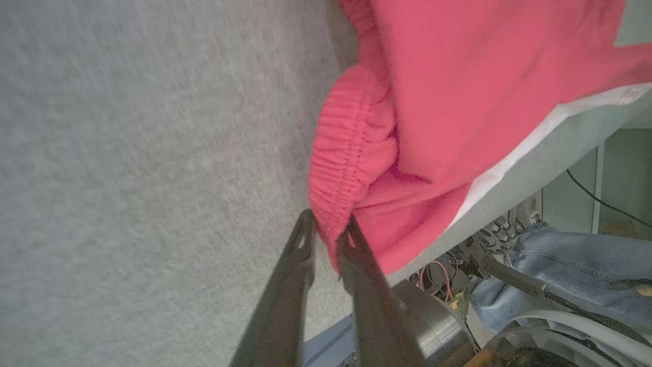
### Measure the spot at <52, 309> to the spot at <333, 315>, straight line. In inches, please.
5.3 inches

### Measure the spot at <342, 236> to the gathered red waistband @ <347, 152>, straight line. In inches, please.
1.2 inches

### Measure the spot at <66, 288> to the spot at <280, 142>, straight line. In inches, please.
3.8 inches

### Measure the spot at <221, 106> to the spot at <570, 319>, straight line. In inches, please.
14.2 inches

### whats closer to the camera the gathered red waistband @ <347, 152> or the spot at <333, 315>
the gathered red waistband @ <347, 152>

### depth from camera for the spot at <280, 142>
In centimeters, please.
10.5 centimeters

